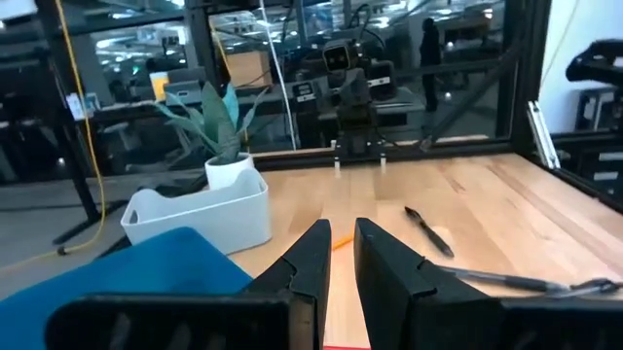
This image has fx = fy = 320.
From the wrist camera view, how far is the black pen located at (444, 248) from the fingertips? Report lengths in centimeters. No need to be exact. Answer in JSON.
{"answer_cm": 33}
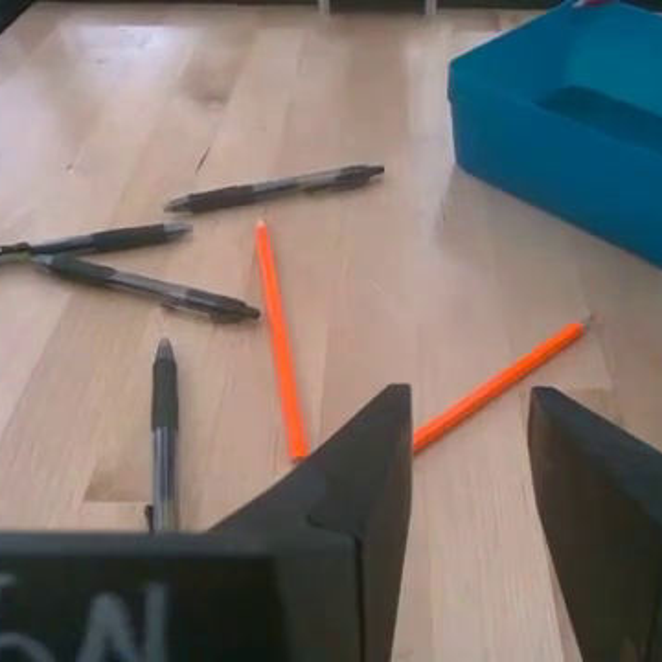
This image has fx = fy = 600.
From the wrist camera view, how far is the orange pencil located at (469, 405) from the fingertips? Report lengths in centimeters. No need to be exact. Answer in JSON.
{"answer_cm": 17}
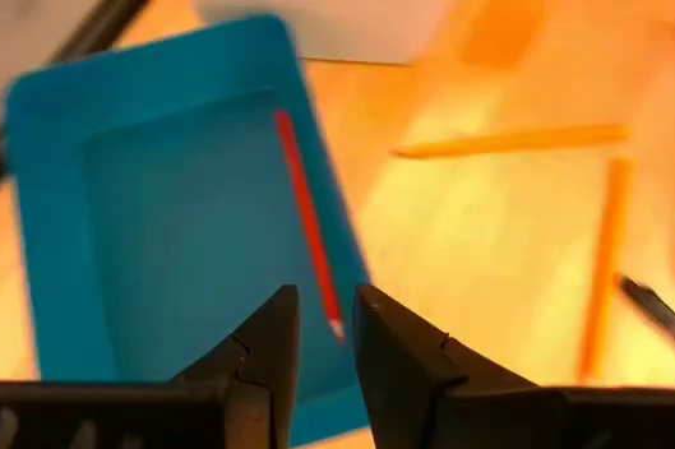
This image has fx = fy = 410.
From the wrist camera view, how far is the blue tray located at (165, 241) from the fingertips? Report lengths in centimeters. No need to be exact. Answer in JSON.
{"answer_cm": 21}
